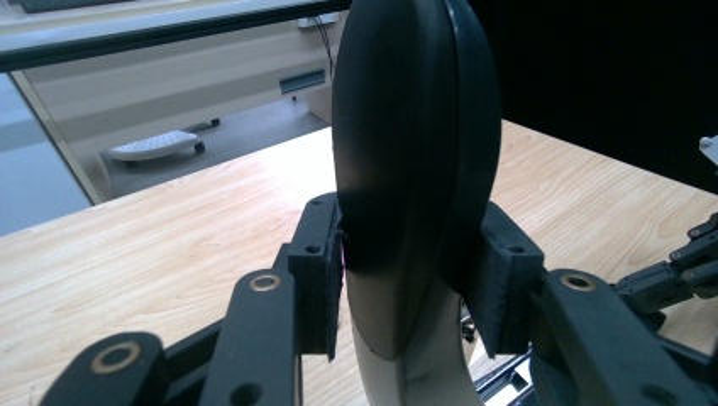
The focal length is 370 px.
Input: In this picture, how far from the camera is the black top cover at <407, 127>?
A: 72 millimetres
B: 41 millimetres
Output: A
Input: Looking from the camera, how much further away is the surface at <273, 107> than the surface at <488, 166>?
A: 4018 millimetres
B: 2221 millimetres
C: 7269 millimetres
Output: B
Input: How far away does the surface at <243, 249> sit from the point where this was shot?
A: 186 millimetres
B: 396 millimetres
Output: B
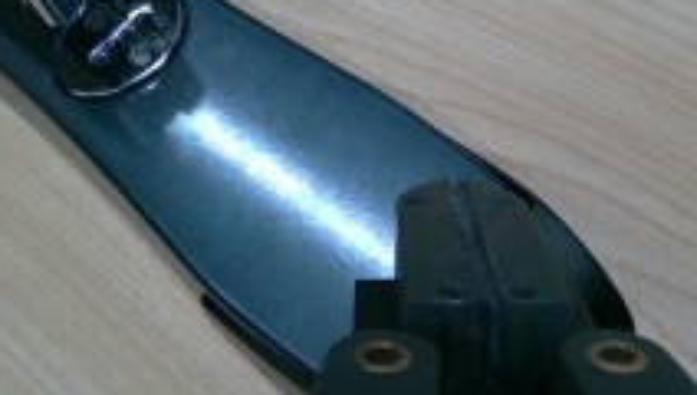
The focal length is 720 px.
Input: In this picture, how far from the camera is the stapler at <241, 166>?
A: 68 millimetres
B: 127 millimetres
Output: B
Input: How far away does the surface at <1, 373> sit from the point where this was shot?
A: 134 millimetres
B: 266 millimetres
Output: A
